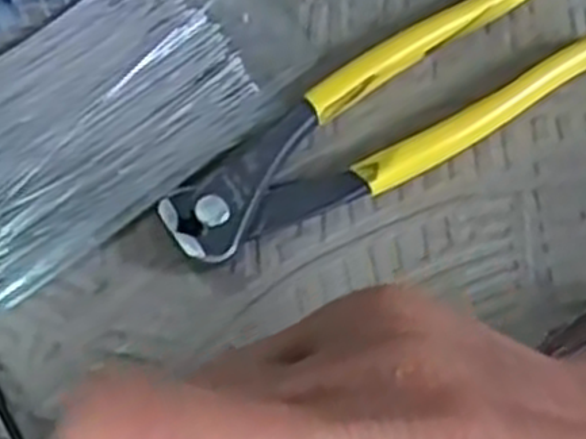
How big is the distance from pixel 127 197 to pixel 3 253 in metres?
0.043

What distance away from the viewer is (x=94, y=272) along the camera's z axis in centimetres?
33.1

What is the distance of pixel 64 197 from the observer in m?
0.341

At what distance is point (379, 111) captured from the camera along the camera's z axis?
0.356 meters

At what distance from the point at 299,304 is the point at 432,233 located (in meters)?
0.051

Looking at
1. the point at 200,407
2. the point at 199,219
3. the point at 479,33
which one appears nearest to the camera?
the point at 200,407

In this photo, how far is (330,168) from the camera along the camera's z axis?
34.6 cm

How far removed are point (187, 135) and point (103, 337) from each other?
7.4cm

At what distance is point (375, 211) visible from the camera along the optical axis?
34.0 centimetres

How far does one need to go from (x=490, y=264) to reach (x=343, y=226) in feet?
0.163

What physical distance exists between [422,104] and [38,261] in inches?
5.51

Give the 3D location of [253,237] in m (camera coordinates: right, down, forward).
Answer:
(-0.013, 0.006, 0.333)

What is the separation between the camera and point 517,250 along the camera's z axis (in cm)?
33.4

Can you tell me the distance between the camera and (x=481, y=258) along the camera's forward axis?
1.098ft

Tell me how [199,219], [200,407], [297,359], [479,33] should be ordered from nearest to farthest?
[200,407]
[297,359]
[199,219]
[479,33]

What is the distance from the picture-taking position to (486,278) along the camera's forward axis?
1.086ft

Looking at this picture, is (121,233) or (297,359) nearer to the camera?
(297,359)

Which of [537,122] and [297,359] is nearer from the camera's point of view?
[297,359]

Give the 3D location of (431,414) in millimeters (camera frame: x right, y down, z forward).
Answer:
(19, 27, 141)

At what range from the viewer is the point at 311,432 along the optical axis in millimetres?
135

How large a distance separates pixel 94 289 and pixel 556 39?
0.183 m

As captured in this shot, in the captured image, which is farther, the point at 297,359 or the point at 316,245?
the point at 316,245

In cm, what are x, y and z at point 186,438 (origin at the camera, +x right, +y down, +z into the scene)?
(-1.3, 2.8, 13.0)
